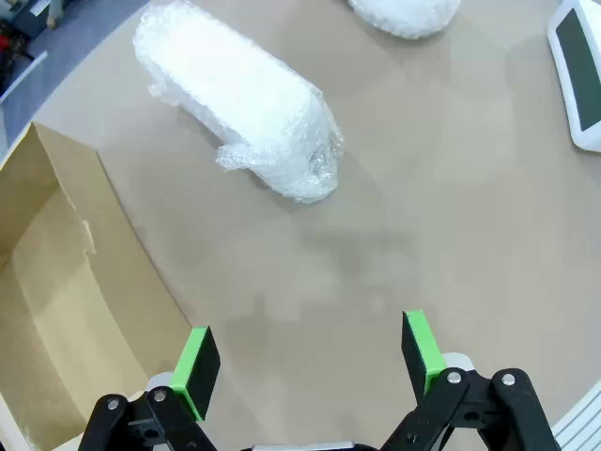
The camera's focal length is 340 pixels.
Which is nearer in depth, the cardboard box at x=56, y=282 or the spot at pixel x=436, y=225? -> spot at pixel x=436, y=225
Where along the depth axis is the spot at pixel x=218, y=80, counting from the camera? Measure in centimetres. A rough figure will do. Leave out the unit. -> 19
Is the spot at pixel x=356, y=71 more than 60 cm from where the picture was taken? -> no
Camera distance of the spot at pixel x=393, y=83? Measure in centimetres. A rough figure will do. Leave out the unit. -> 25
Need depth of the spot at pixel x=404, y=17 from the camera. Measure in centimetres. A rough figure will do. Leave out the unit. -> 21
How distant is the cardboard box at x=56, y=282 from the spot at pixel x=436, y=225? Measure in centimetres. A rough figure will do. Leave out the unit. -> 36
